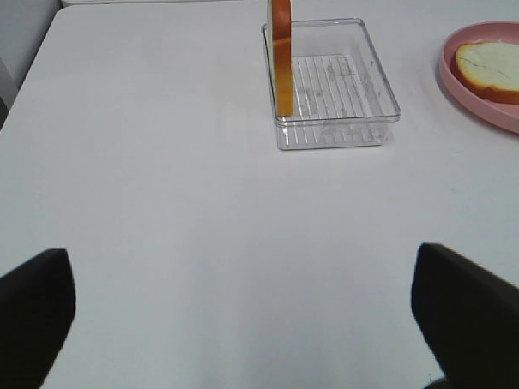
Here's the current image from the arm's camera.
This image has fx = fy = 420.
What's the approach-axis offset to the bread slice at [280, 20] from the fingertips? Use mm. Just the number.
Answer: 357
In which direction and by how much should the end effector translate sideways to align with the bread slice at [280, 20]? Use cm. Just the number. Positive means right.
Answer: 4.3
